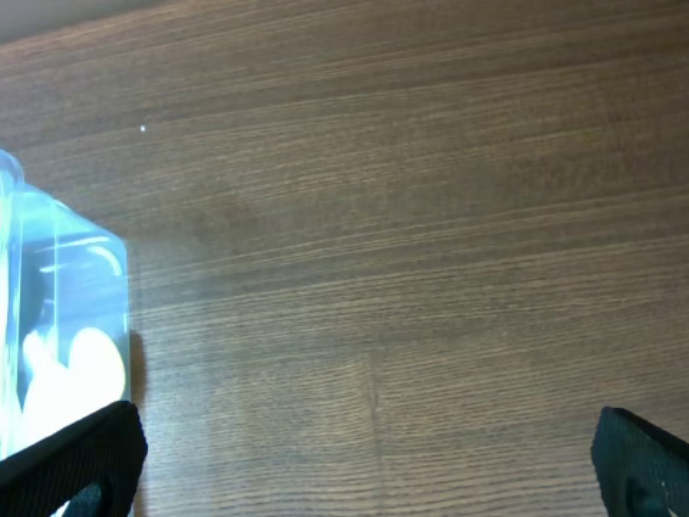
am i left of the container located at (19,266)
No

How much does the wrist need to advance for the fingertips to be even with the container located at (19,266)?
Around 7.5 inches to go.

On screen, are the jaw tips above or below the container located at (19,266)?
The jaw tips appear below the container located at (19,266) in the image.

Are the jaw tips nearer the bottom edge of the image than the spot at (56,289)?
Yes.

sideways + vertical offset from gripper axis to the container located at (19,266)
It's 8.8 inches left and 2.2 inches down.

